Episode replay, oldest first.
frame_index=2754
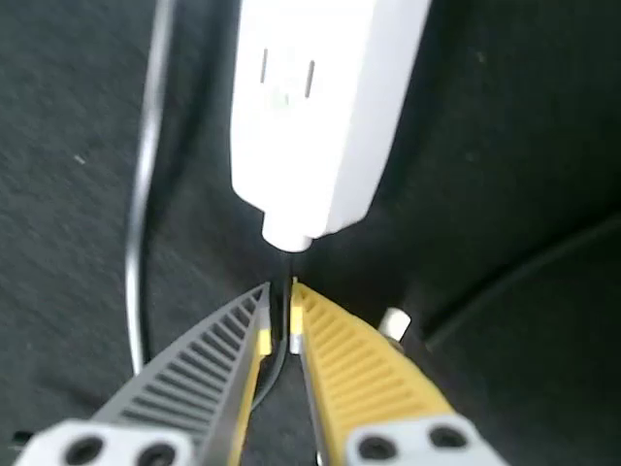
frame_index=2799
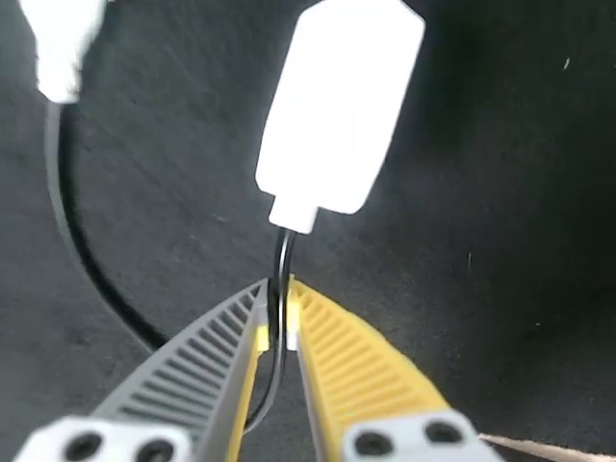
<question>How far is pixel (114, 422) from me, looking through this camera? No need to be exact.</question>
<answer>76 mm.</answer>
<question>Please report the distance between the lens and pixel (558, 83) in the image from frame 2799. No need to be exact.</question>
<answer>136 mm.</answer>
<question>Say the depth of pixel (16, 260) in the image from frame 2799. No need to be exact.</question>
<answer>169 mm.</answer>
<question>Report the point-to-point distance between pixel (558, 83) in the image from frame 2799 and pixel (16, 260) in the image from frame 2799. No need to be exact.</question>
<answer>200 mm.</answer>
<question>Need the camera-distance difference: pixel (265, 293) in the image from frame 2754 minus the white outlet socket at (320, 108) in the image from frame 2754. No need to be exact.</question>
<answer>30 mm.</answer>
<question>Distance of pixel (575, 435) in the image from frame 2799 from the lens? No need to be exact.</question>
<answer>181 mm.</answer>
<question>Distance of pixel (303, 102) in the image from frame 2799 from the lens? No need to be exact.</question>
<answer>107 mm.</answer>
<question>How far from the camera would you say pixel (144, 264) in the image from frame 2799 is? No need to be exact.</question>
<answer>166 mm.</answer>
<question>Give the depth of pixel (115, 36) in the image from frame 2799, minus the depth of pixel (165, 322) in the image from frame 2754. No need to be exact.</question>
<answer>21 mm.</answer>
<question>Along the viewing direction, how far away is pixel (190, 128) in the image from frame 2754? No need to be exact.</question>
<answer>100 mm.</answer>
